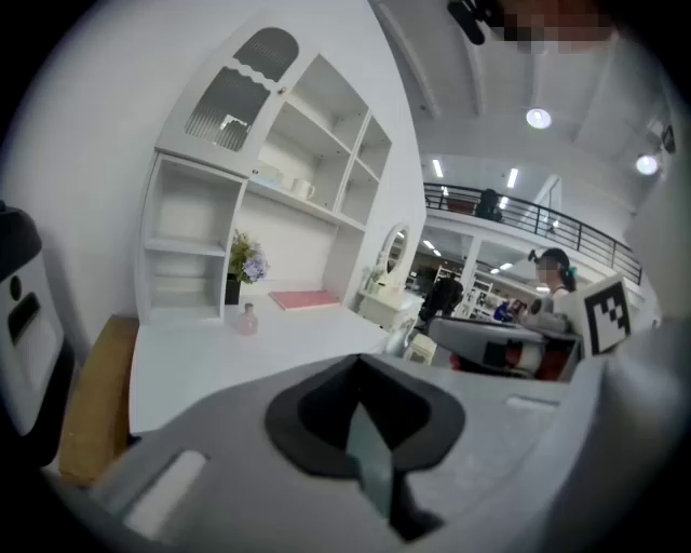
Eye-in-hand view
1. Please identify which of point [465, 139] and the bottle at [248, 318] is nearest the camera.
The bottle at [248, 318], it seems.
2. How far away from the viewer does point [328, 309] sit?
About 94.5 centimetres.
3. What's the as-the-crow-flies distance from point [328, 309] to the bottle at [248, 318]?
Close to 50.2 centimetres.
